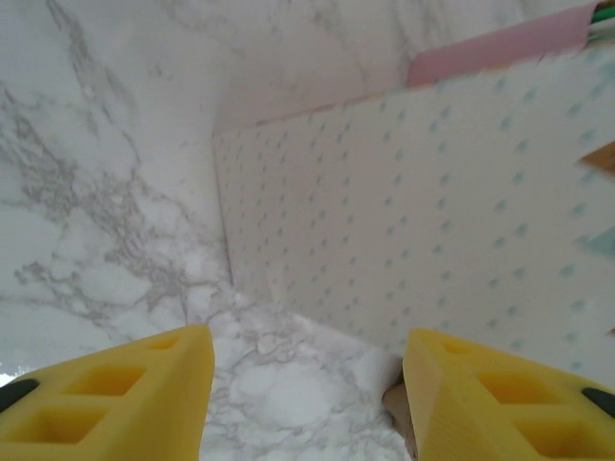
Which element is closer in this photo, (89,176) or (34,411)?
(34,411)

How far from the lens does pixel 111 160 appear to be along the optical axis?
213 millimetres

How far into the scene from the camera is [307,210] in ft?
0.62

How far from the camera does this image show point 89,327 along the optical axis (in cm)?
21.3

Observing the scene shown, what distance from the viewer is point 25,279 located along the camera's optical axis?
0.19 meters

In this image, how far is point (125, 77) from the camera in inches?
8.45

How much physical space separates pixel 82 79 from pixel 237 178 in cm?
9.9

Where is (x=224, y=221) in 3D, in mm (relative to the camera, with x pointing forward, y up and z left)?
(263, 6, 57)

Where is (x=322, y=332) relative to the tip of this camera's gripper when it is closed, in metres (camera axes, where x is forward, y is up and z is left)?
(0.244, -0.064, -0.014)

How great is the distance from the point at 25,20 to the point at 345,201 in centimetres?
18.1

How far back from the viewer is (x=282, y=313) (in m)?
0.31

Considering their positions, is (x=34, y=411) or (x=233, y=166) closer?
(x=34, y=411)

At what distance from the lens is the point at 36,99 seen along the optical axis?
0.617 feet

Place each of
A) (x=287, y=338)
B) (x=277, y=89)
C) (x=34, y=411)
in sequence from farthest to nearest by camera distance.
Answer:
(x=287, y=338)
(x=277, y=89)
(x=34, y=411)

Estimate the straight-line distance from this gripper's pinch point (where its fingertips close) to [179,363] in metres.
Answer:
0.03

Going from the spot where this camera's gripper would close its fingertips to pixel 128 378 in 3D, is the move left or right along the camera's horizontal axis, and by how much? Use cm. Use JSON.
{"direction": "left", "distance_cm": 3.5}

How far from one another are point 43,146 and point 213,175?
0.319 feet

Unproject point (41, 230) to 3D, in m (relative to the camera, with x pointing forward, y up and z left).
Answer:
(0.194, 0.000, 0.138)

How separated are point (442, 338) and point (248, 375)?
0.23 meters

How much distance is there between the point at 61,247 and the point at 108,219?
0.090 feet

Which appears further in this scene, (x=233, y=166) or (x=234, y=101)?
(x=234, y=101)

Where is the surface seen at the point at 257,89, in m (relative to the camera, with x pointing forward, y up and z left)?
(0.274, 0.102, 0.036)

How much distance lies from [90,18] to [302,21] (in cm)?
15.6

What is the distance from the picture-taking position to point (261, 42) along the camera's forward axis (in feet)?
0.90

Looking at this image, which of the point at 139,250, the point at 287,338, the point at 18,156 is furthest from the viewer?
the point at 287,338

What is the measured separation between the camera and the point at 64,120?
0.646 feet

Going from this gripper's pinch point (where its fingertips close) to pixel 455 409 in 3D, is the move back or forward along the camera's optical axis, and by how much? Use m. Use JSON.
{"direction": "back", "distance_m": 0.032}
